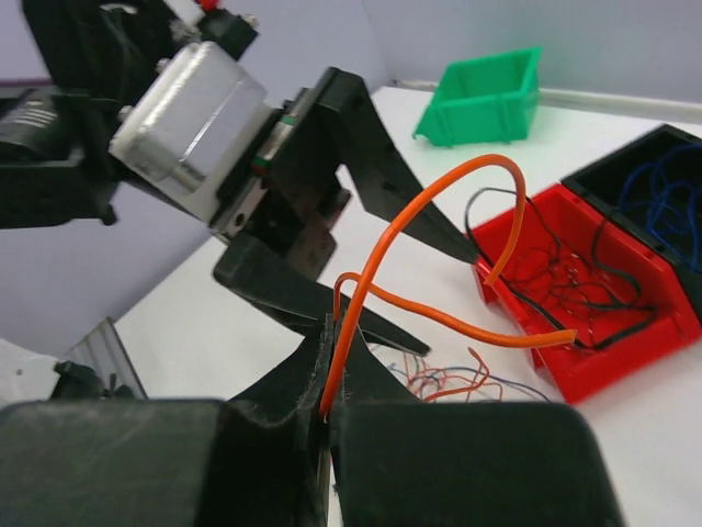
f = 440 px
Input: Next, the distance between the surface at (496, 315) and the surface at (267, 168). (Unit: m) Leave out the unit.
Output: 0.341
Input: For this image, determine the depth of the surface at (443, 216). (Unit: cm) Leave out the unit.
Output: 23.5
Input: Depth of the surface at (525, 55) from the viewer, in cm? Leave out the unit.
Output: 61.9
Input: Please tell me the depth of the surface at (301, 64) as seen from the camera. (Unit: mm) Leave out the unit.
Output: 798
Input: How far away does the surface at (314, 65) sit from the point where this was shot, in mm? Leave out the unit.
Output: 816
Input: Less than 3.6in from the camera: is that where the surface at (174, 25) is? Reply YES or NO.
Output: NO
